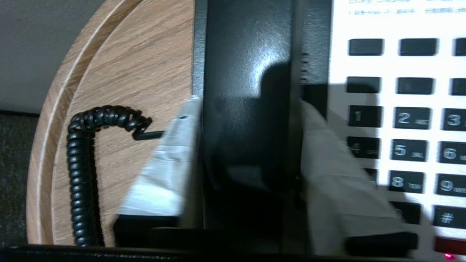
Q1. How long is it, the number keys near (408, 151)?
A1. 0.6 inches

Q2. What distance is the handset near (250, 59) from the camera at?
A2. 3.6 inches

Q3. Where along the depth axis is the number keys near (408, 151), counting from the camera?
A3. 4.8 inches

